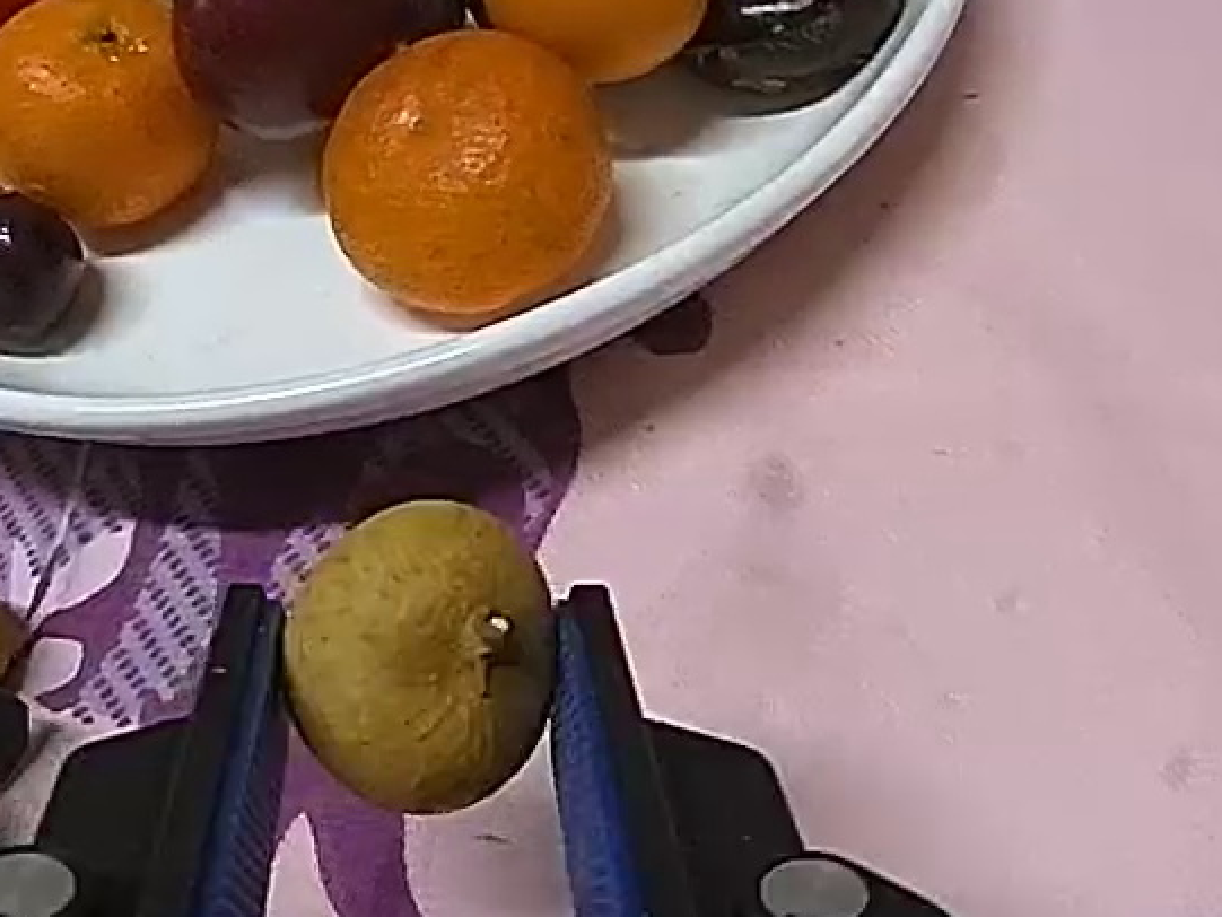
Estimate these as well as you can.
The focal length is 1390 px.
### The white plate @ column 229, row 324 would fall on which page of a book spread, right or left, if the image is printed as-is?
Left

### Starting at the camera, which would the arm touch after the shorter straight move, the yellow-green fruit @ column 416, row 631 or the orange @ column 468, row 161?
The yellow-green fruit

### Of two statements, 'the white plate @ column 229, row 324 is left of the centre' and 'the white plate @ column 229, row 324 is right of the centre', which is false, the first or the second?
The second

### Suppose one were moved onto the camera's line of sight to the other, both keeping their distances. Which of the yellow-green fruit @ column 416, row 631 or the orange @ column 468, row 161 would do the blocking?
The yellow-green fruit

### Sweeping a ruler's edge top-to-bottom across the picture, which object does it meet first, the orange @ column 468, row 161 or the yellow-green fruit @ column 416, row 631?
The orange

